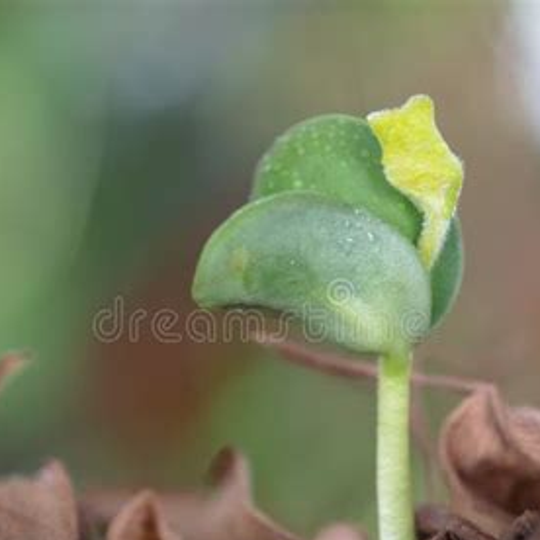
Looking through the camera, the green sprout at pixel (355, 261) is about 9 in away.
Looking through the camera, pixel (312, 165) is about 9 in away.
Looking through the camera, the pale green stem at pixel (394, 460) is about 9 in away.
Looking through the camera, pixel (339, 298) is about 9 in away.
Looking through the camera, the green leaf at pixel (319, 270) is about 9 in away.
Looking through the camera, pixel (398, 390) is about 9 in away.
